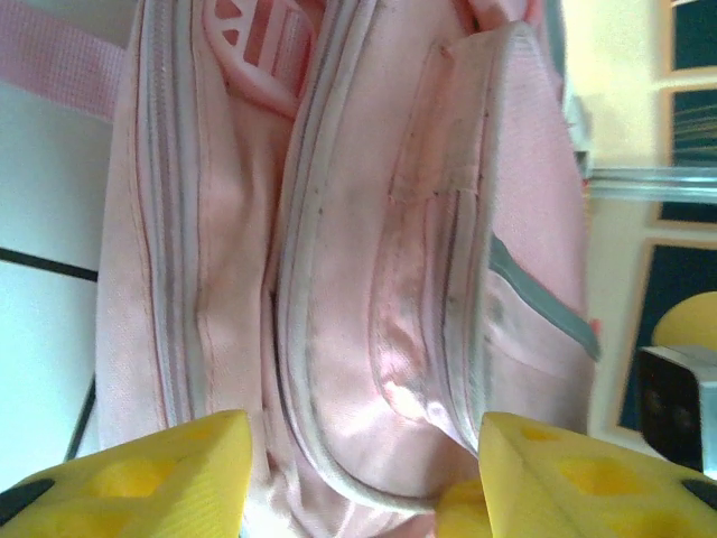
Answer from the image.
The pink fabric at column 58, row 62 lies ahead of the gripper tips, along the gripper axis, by 8.5 cm.
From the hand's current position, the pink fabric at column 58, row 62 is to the left.
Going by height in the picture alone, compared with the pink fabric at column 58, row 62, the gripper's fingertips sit lower.
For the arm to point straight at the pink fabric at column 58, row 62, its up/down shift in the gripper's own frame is 7.0 cm up.
